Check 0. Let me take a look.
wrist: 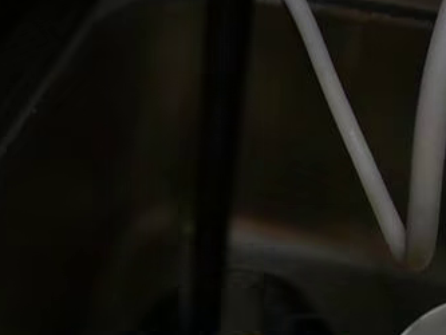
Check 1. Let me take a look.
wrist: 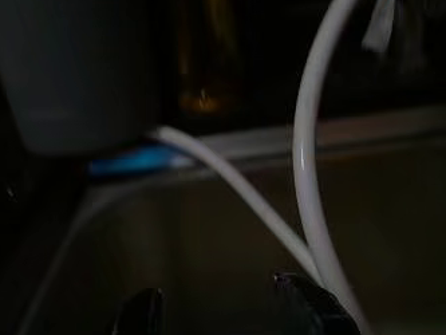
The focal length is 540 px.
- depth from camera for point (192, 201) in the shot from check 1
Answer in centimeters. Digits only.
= 39.4
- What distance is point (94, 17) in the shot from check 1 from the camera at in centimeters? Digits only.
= 35.7
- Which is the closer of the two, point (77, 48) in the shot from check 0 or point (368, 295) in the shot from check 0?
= point (77, 48) in the shot from check 0
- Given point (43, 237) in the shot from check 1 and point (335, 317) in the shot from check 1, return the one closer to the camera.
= point (335, 317) in the shot from check 1
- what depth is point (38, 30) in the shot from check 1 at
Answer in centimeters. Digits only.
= 35.3
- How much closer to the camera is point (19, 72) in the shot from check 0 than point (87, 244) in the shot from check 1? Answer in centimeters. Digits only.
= 13.8
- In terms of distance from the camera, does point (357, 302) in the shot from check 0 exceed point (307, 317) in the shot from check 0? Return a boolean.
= true
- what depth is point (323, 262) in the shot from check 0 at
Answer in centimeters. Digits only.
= 39.5
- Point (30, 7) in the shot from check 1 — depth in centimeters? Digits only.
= 34.7
